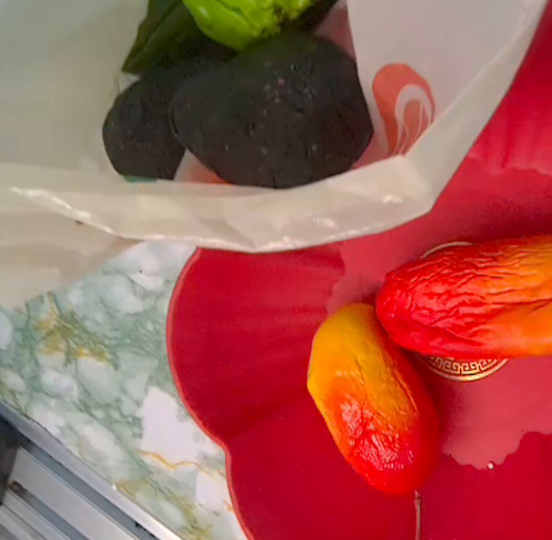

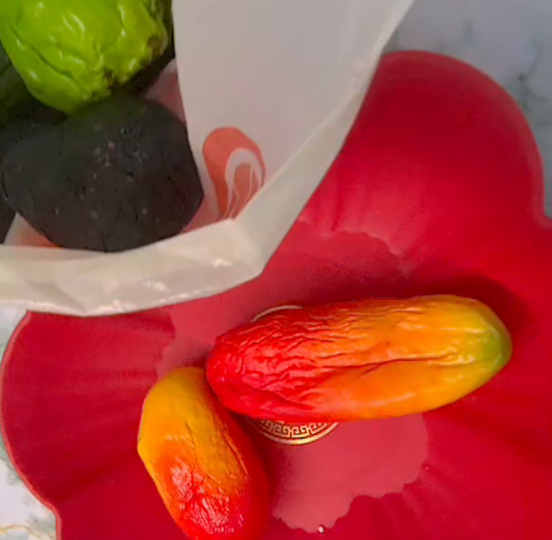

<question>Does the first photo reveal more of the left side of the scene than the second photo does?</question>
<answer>yes</answer>
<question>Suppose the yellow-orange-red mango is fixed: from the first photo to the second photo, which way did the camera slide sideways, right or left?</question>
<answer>right</answer>
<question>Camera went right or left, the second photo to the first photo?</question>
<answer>left</answer>
